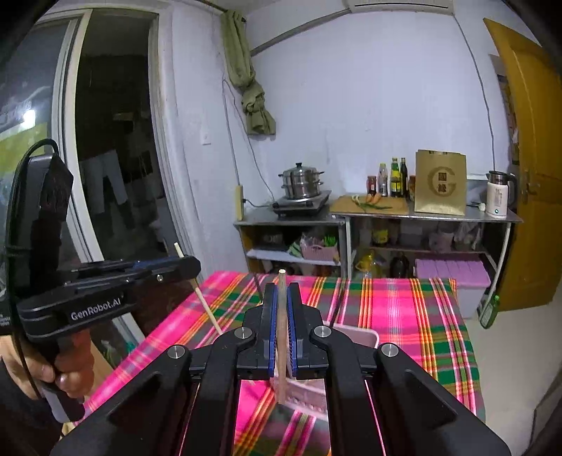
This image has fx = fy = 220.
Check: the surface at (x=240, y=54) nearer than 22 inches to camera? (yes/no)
No
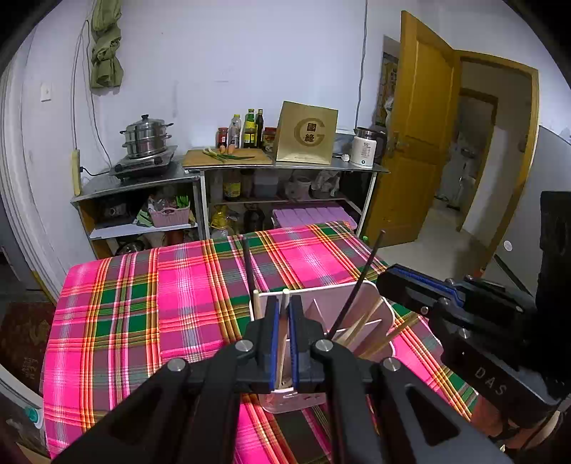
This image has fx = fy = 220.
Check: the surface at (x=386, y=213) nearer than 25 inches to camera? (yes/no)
No
